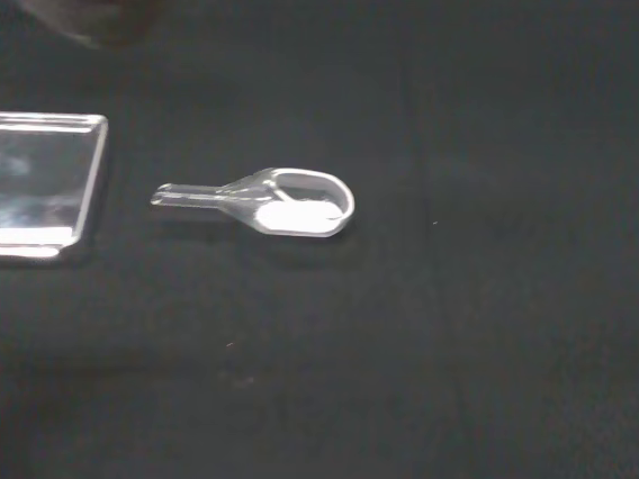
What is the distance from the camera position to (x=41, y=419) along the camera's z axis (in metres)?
0.301

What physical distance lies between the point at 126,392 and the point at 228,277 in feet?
0.248

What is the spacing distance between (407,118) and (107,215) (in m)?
0.196

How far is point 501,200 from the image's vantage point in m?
0.403

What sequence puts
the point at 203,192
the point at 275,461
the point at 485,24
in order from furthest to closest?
the point at 485,24 → the point at 203,192 → the point at 275,461

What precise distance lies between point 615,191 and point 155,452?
302 millimetres

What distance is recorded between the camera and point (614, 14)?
1.767 ft

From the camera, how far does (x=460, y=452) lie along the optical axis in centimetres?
30.8

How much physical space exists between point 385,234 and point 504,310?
0.075 metres

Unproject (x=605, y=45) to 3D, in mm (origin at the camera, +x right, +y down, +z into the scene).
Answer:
(213, -145, 512)

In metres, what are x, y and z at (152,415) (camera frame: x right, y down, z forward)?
(-0.073, 0.078, 0.306)

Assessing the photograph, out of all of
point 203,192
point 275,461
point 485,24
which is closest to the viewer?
point 275,461

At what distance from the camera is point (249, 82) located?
44.9 centimetres

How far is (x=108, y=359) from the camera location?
0.321 m

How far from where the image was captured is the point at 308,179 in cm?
38.4

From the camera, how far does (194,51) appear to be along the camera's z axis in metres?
0.464

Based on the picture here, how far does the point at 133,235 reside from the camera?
1.200 ft

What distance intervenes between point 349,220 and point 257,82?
0.129 meters

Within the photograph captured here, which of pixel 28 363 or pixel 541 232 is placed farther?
pixel 541 232

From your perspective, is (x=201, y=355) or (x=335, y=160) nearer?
(x=201, y=355)

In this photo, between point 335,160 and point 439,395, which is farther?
point 335,160

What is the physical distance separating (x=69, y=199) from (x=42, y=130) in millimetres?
57

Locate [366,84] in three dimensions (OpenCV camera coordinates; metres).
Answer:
(0.031, -0.104, 0.459)
